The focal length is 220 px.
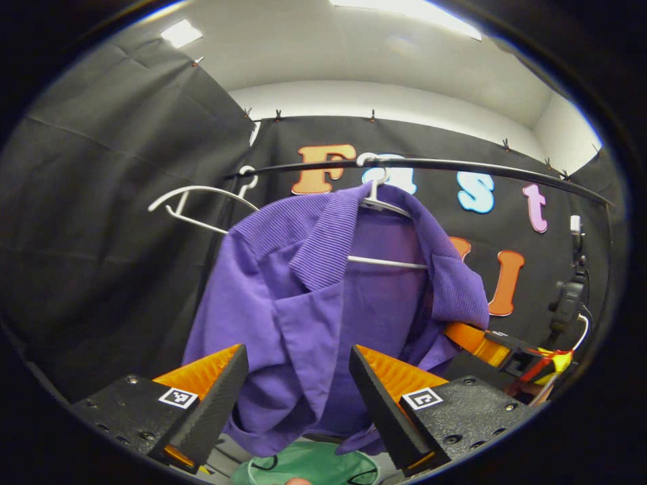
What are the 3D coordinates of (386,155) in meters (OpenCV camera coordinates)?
(0.295, -0.448, 0.882)

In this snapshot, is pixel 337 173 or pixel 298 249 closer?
pixel 298 249

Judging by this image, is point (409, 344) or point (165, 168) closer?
point (409, 344)

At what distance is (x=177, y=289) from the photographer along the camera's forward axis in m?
0.687

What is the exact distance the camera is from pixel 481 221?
722 millimetres

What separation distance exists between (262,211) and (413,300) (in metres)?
0.260

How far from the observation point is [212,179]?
825 millimetres

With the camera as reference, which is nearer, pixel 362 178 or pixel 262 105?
pixel 362 178

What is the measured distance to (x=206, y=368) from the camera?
93 mm

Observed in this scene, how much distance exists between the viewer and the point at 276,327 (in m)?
0.229

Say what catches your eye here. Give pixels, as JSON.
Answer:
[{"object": "white hanger", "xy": [379, 205]}, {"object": "hamper", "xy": [310, 468]}, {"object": "black rail", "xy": [478, 168]}]

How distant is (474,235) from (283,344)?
840mm

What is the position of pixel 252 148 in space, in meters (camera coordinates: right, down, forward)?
(-0.387, -0.606, 1.060)

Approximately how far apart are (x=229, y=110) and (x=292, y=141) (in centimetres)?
39.2

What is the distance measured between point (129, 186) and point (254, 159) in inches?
28.04

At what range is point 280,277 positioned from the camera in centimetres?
25.9

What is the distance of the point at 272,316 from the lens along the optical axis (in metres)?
0.231

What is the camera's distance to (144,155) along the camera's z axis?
18.56 inches
